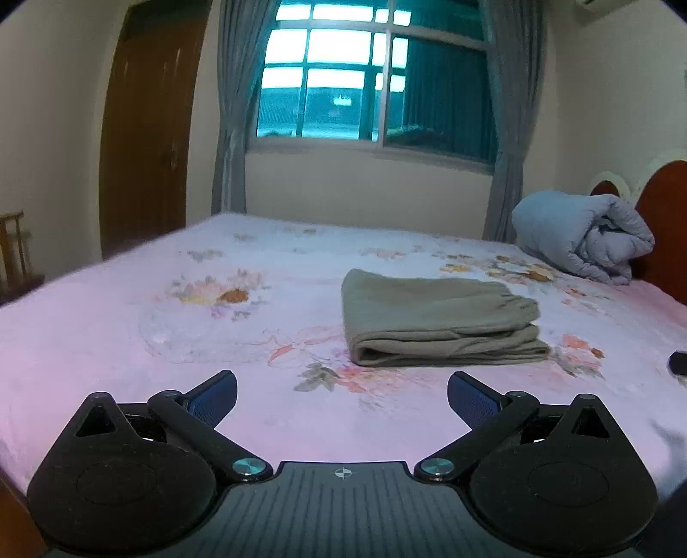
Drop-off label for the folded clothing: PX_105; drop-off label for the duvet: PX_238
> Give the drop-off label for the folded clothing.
PX_105
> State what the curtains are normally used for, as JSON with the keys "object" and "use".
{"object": "curtains", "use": "covering a window to block light and give privacy"}
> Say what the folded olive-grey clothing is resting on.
the bed
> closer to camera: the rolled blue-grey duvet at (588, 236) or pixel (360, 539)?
Pixel (360, 539) is nearer the lens.
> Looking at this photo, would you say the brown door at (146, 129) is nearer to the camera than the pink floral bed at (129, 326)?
no
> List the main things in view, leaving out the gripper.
bed, folded clothing, duvet, window, curtains, door, chair
